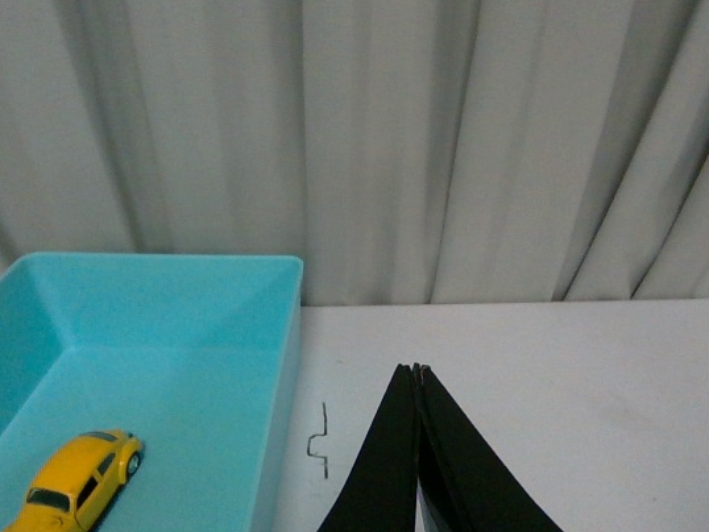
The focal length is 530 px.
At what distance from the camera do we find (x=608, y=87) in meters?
0.402

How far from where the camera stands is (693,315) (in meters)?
0.543

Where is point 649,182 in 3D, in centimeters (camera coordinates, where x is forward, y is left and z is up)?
(46.0, -26.0, 7.4)

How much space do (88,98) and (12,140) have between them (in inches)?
3.34

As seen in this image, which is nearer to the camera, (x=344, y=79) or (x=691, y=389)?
(x=344, y=79)

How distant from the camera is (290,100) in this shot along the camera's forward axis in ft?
1.362

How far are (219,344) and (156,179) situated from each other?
15.7 centimetres

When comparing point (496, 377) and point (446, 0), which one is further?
point (496, 377)

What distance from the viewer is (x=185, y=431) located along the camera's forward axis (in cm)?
41.2

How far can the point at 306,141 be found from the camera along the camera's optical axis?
0.425 meters

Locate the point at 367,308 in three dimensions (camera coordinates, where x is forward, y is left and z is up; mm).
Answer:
(546, -13, -44)

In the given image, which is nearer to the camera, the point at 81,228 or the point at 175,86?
the point at 175,86

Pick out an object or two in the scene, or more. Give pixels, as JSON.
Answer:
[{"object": "bin", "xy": [199, 331]}]

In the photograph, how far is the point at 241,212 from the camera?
47.2cm

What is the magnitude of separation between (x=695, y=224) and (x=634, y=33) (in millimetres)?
200

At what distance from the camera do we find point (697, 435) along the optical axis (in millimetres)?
423

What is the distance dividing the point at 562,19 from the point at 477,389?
0.298m

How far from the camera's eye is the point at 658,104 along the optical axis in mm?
409
